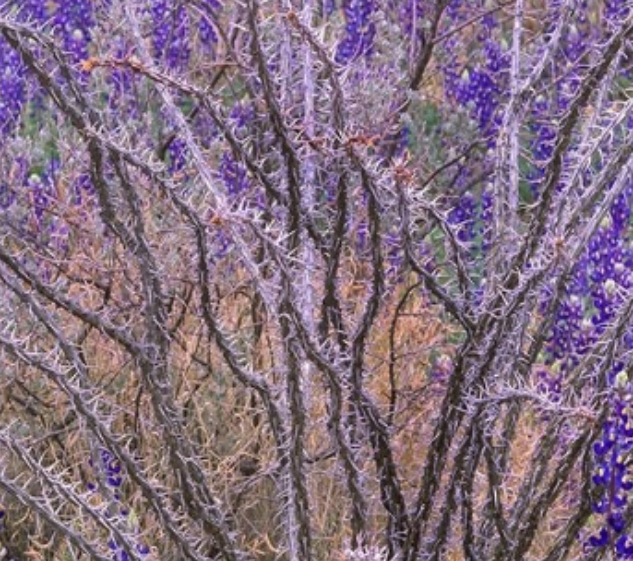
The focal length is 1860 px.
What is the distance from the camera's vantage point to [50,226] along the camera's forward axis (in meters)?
5.23

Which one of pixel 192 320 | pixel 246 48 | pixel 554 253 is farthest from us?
pixel 192 320

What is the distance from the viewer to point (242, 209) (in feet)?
9.59

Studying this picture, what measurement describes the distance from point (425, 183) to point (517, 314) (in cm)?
164

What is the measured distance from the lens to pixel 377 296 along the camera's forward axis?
3.23 metres

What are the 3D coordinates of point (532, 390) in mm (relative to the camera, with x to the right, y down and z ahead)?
(342, 174, 2967)

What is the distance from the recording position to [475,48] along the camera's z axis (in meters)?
7.20

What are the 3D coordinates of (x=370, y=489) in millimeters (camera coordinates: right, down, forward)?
(112, 440, 3906)

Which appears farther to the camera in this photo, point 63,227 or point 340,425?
point 63,227

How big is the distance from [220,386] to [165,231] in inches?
16.0

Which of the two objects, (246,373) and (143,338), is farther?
(143,338)

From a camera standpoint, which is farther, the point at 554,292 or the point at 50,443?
the point at 50,443

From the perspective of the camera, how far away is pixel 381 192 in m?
3.38

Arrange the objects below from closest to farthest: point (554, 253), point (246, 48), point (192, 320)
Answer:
point (554, 253) → point (246, 48) → point (192, 320)

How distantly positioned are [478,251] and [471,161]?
1.38 feet

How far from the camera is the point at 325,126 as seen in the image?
3.81 metres

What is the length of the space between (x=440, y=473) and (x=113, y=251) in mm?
1133

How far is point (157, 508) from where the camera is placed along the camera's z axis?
3.41 meters

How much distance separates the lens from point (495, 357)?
334 centimetres

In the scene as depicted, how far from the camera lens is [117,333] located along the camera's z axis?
11.2 feet

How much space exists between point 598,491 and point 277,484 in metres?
0.81

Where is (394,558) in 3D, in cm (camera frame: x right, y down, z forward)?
(14, 50, 338)

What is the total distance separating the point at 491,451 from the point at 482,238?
101 inches
